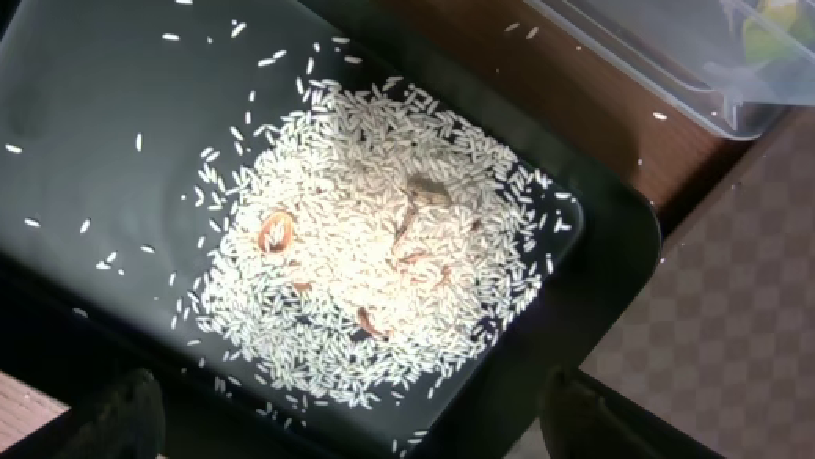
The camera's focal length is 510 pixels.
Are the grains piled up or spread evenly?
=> They are mostly heaped together, with some scattered around.
How far to the side of the end effector does the black tray at x=47, y=104 lie, in meters?
=> 0.122m to the left
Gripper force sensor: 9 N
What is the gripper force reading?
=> The gripper force reading is 9 N.
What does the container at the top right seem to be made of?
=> It seems to be made of clear plastic.
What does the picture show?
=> A heap of white rice grains mixed with a few brownish bits lies on a black tray, with a clear container at the top right and dark gripper fingers at the bottom.
